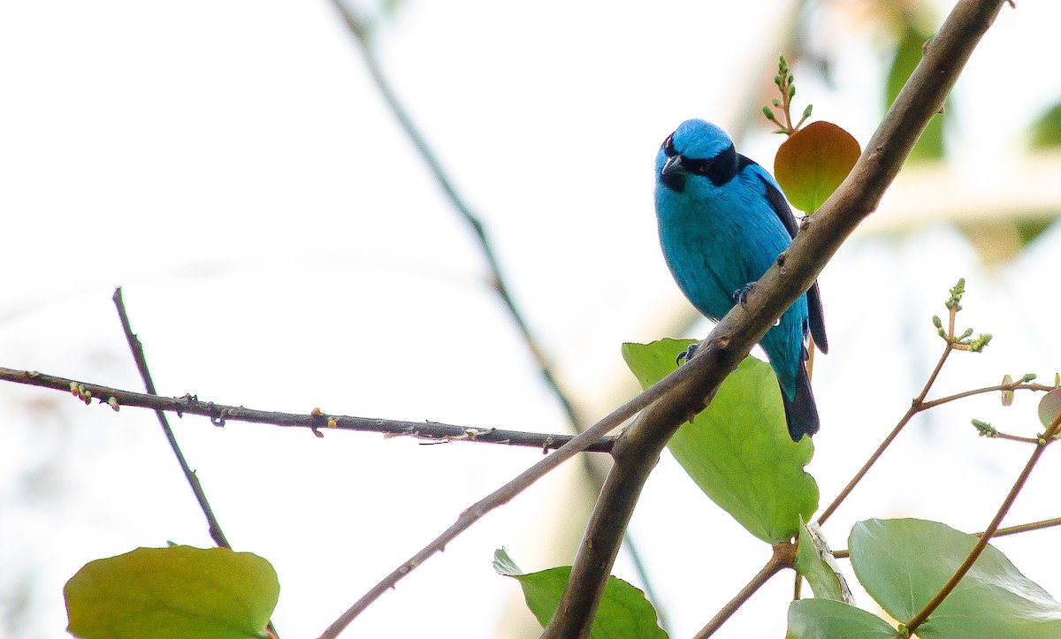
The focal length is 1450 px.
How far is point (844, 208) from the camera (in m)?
0.451
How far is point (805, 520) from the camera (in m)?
0.490
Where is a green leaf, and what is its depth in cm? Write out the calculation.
Pixel: (739, 444)
Edge pixels: (659, 342), (799, 527)
Size in pixels = √((799 − 659)² + (527 − 342)²) = 232 px
True size ≈ 7.9 cm
Depth = focal length × true size ÷ size in pixels = 1450 × 7.9 ÷ 232 = 49.4 cm
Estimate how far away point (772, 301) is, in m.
0.457
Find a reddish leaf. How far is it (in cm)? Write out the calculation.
Pixel: (815, 163)
Edge pixels: (789, 201), (842, 128)
Size in pixels = √((842 − 789)² + (201 − 128)²) = 90 px
True size ≈ 3.1 cm
Depth = focal length × true size ÷ size in pixels = 1450 × 3.1 ÷ 90 = 49.9 cm
